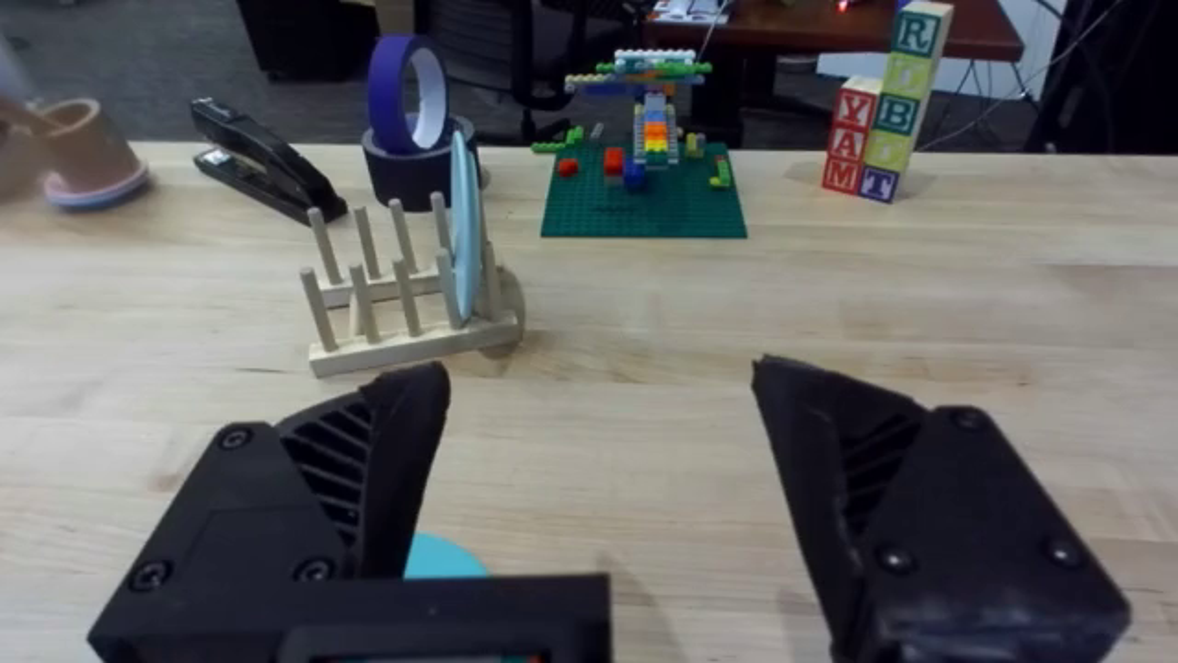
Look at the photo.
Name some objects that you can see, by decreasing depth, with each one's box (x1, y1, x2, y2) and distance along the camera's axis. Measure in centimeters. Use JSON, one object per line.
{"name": "black office chair", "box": [414, 0, 639, 144], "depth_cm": 179.9}
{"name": "wooden letter block", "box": [823, 157, 861, 195], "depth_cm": 56.1}
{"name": "black stapler", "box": [190, 98, 346, 225], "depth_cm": 55.9}
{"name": "green lego baseplate", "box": [541, 144, 747, 238], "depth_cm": 55.3}
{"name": "brown cup", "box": [37, 99, 142, 193], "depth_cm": 55.0}
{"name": "wooden letter block", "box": [858, 166, 900, 203], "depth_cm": 54.8}
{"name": "wooden letter block", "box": [828, 125, 867, 162], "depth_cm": 54.2}
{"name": "black tape roll", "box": [361, 116, 479, 212], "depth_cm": 53.6}
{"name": "colorful lego structure", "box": [565, 50, 712, 169], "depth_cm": 53.1}
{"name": "wooden letter block", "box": [865, 129, 915, 173], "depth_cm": 52.9}
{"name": "colorful lego structure", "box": [823, 2, 953, 203], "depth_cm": 52.3}
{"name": "wooden letter block", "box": [834, 76, 882, 131], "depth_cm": 51.7}
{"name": "blue tape roll", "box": [368, 35, 449, 155], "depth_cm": 51.4}
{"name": "wooden letter block", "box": [874, 94, 920, 136], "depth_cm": 51.0}
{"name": "wooden letter block", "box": [884, 52, 935, 99], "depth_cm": 49.0}
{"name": "cyan round plate", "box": [451, 131, 482, 322], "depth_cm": 36.2}
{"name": "cyan round plate", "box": [403, 532, 488, 580], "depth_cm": 30.8}

